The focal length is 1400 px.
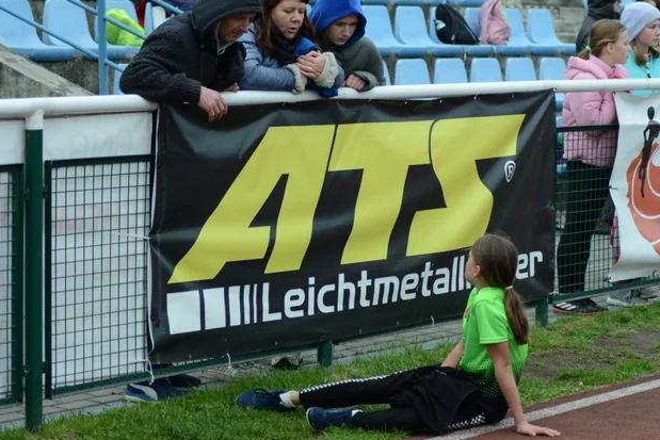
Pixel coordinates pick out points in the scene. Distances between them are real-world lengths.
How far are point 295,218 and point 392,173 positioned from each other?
0.75 meters

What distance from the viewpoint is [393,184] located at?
303 inches

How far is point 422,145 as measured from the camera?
25.7 feet

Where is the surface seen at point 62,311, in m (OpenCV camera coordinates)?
(-1.21, 0.41, 6.38)

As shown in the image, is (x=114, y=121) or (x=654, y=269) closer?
(x=114, y=121)

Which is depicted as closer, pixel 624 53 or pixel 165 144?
pixel 165 144

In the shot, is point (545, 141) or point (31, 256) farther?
point (545, 141)

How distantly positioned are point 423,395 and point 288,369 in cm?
139

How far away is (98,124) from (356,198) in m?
1.64

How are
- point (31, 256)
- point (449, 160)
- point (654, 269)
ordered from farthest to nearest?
1. point (654, 269)
2. point (449, 160)
3. point (31, 256)

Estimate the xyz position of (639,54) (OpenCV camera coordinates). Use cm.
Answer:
(215, -115, 973)

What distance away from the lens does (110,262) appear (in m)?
6.52

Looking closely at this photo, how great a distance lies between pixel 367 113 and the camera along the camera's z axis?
749 centimetres

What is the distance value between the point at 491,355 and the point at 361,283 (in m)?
1.43

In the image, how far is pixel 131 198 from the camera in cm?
658

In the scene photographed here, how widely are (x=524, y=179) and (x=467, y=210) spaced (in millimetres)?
572

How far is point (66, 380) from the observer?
6.42 m

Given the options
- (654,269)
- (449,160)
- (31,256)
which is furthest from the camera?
(654,269)

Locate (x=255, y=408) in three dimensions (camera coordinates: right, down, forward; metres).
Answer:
(-0.36, 0.91, 6.81)

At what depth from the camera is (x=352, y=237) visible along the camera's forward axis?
748 cm

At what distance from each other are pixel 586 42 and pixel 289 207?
4.36m

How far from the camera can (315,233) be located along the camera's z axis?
24.0 feet

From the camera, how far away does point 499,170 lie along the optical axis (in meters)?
8.30
